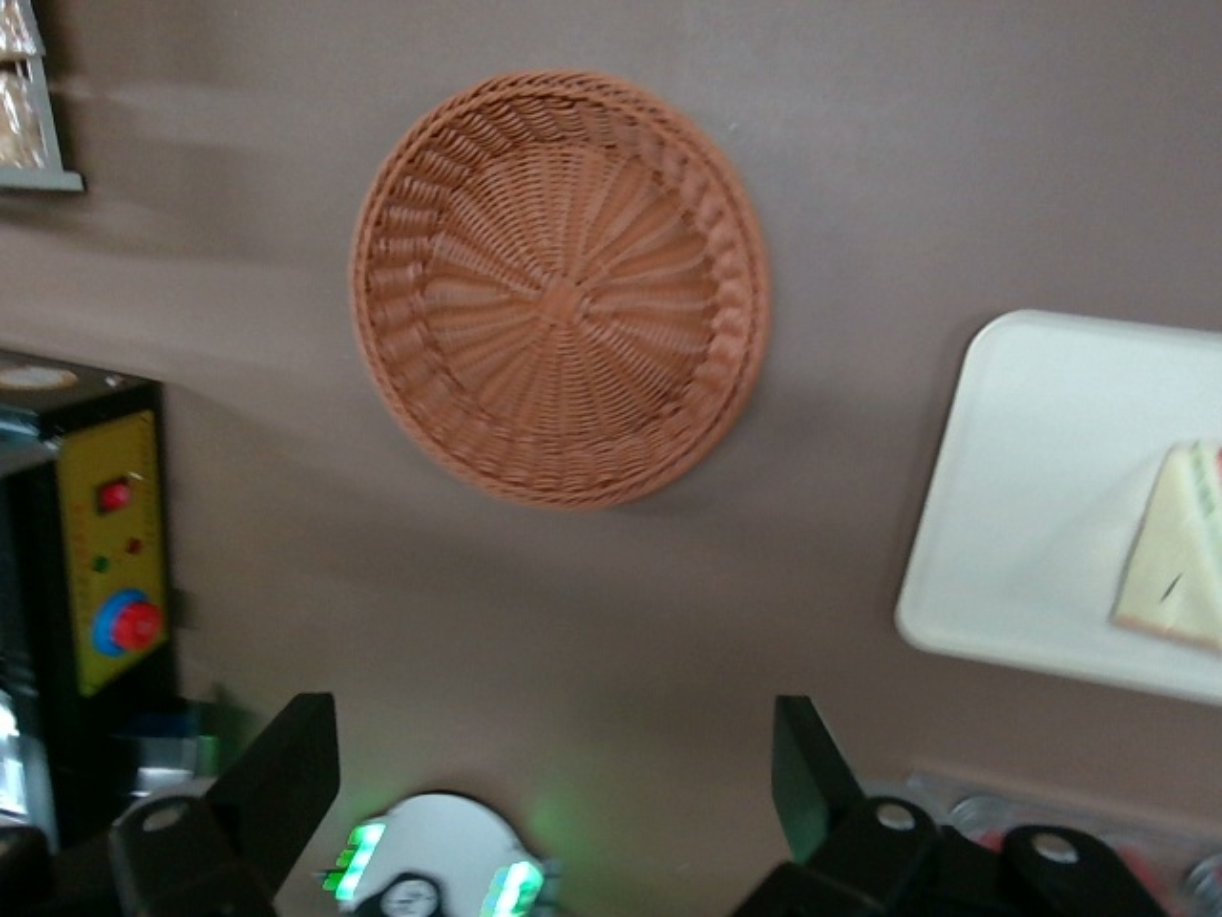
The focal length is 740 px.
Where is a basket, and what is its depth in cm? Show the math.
Location: (562, 272)
Edges: (561, 71), (561, 507)
Span in the image = 507 − 71 = 436 px
Physical span ≈ 28.8 cm
Depth = focal length × physical span / span in the image = 740 × 28.8 / 436 = 48.9 cm
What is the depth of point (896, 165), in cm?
49.0
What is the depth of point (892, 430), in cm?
54.4
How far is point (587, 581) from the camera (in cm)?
62.6
